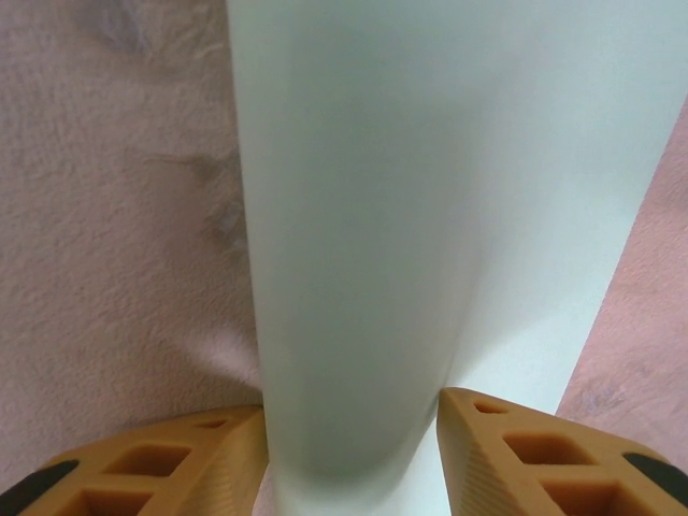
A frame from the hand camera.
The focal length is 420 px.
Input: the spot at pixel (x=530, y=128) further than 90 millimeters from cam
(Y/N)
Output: N
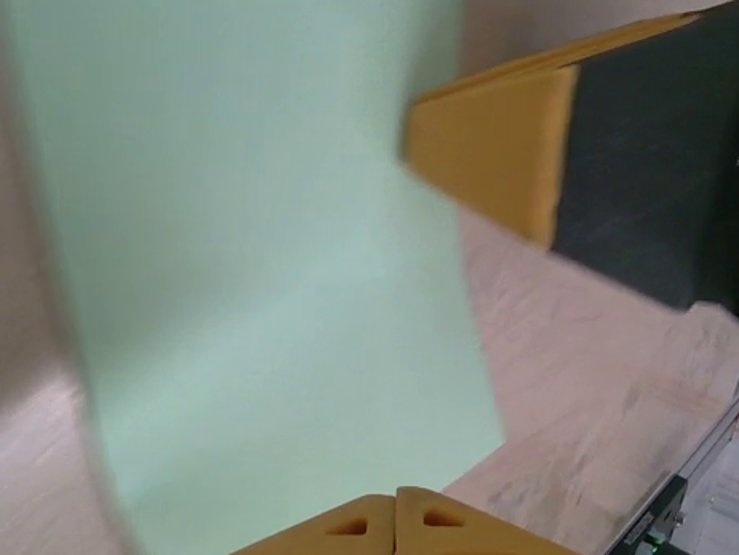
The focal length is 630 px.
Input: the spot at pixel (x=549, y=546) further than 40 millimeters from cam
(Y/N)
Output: Y
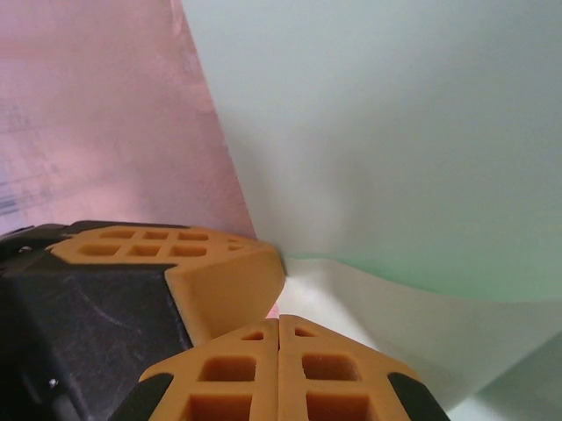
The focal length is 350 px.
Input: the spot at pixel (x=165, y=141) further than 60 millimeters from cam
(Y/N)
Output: Y
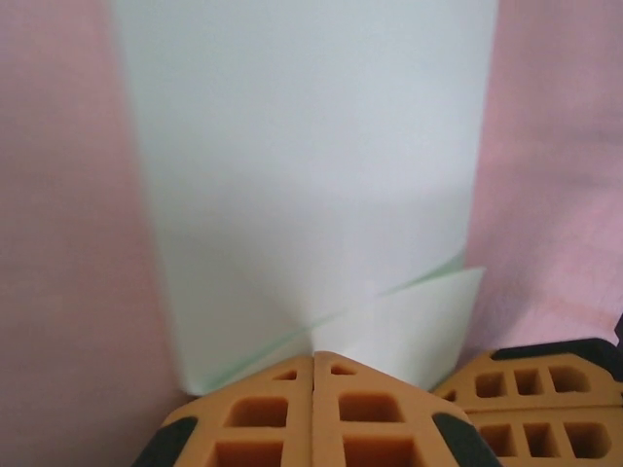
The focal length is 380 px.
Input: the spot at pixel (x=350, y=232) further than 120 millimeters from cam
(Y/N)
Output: N
